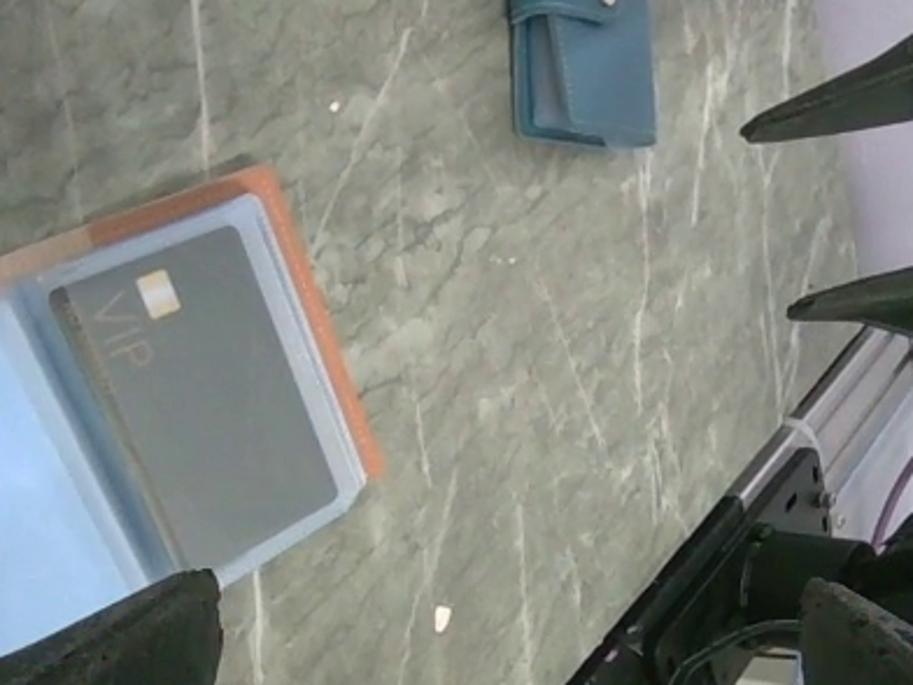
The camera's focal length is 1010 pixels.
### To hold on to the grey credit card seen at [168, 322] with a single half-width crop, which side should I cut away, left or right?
right

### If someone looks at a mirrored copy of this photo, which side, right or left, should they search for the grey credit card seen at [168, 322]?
right

